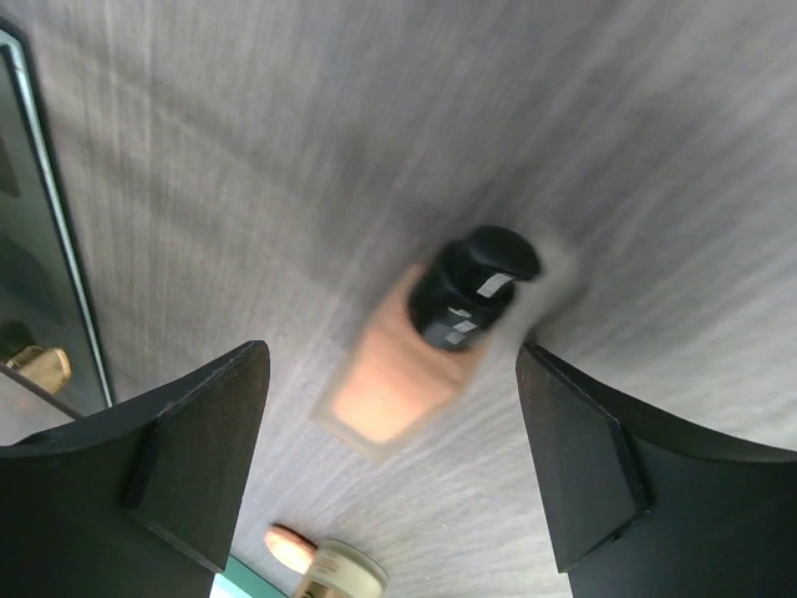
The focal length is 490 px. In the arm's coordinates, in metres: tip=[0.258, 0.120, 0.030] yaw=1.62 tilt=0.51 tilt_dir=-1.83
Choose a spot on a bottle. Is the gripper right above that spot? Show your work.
Bottle: at (411, 361)
Spot straight below the gripper: (391, 357)
Error right in the image: about 0.011 m
Error up in the image: about 0.011 m
Image right, in the arm's axes = (cos(yaw), sin(yaw)) = (cos(1.62), sin(1.62)) = (-0.049, 0.999)
Image up, in the arm's axes = (-sin(yaw), cos(yaw)) = (-0.999, -0.049)
Move = error right * image right + error up * image up = 0.011 * (-0.049, 0.999) + 0.011 * (-0.999, -0.049) = (-0.012, 0.010) m
Target = tip + move = (0.258, 0.120) + (-0.012, 0.010) = (0.246, 0.130) m
Distance to move = sqrt((-0.012)^2 + 0.010^2) = 0.016 m
Lined up (within 0.02 m)? 0.016 < 0.02, so yes
